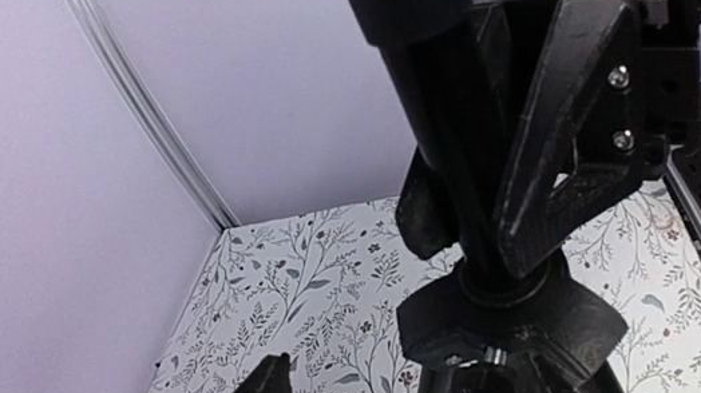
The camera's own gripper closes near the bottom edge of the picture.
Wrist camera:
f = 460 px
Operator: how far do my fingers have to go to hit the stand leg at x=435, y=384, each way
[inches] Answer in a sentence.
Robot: It's 0.4in to the right, 2.1in down and 1.4in forward.
